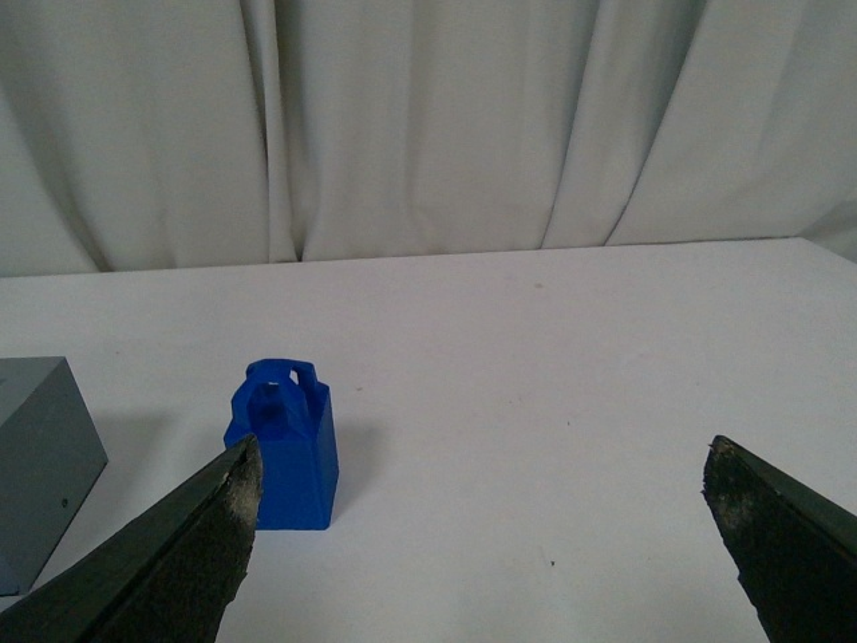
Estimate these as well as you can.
how far sideways is the blue block near <288, 456> from the tool tip

Left by 8.0 centimetres.

camera to the blue block near <288, 456> distance pls

27.1 centimetres.

camera view, up or down, to get the fingers pointed at the blue block near <288, 456>

Down.

